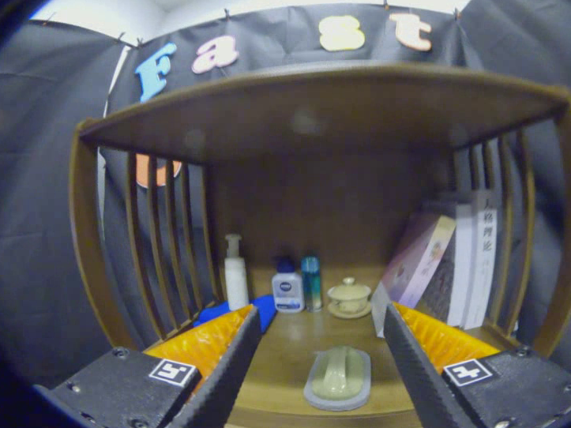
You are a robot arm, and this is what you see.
distance from camera to the shelf at (320, 110) - 26.2 cm
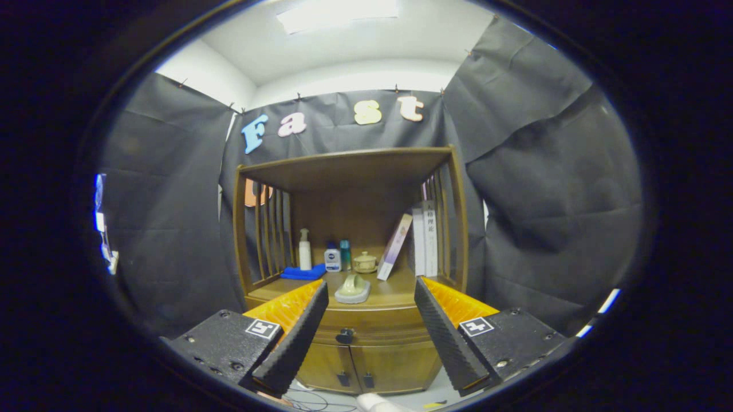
distance from camera to the lidded cup at (364, 262) - 61.6 cm
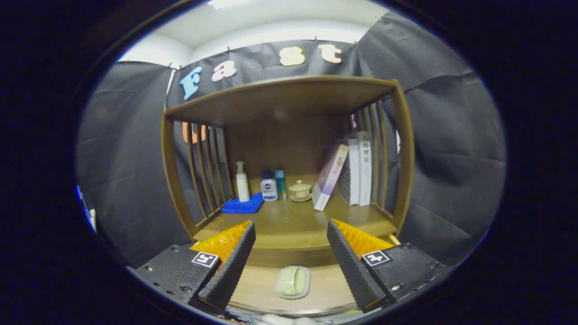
distance from camera to the blue cloth at (243, 205) - 47.0 cm
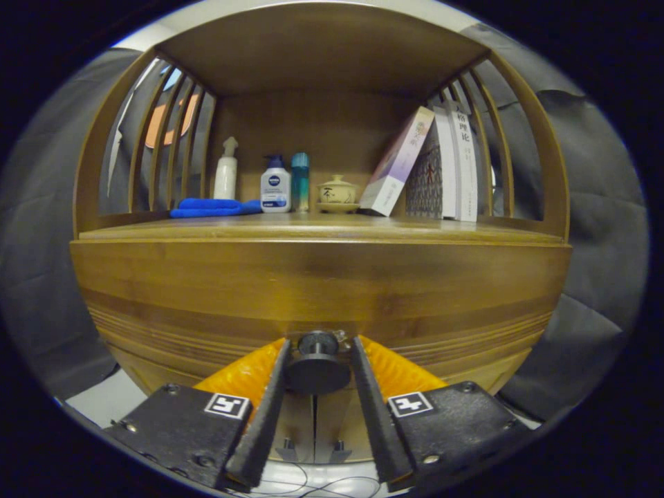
distance from camera to the dark round knob at (318, 366) - 10.6 cm
